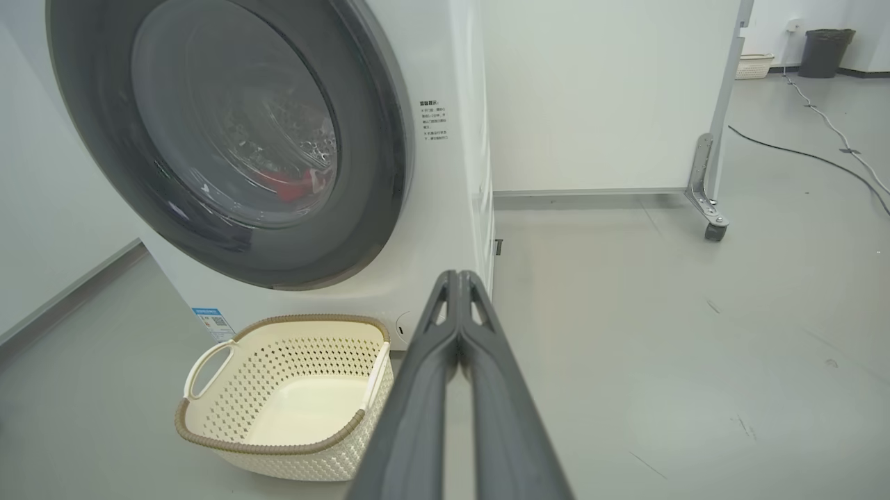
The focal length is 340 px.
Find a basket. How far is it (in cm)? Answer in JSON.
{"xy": [286, 408], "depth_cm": 59.2}
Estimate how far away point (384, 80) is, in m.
0.33
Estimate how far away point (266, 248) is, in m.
0.49
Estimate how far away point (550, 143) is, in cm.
94.0
